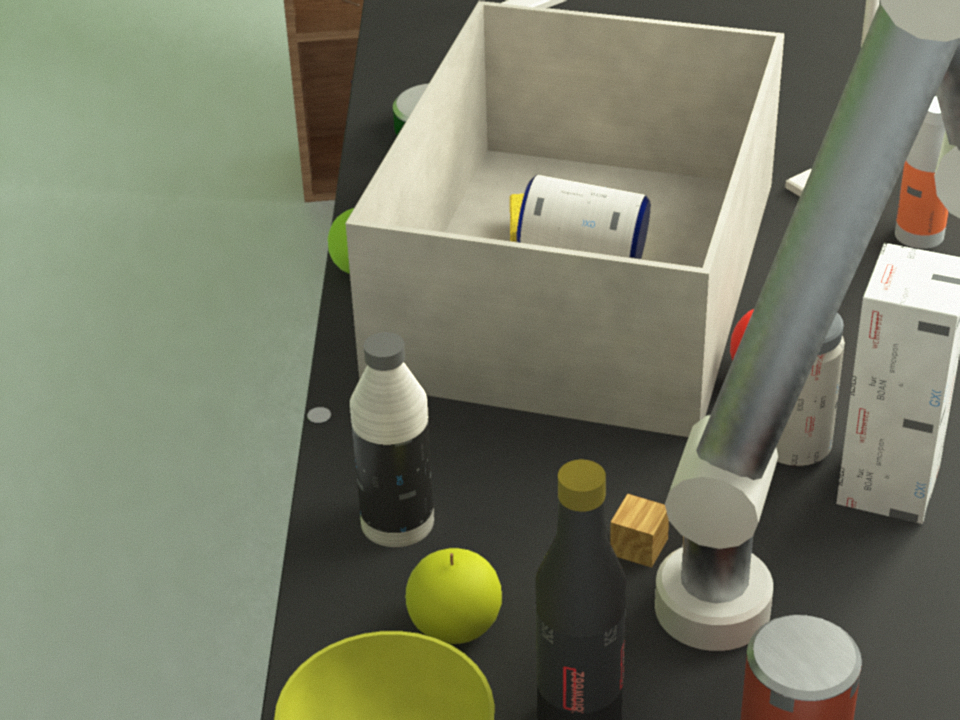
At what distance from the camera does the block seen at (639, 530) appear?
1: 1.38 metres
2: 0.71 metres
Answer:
1
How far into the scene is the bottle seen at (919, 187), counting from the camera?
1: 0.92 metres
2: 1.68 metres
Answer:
2
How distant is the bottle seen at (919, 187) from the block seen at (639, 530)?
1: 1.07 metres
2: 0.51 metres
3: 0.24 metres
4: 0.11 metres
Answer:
2
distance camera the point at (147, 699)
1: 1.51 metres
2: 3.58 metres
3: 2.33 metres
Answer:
3
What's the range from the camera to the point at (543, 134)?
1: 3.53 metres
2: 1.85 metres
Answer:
2
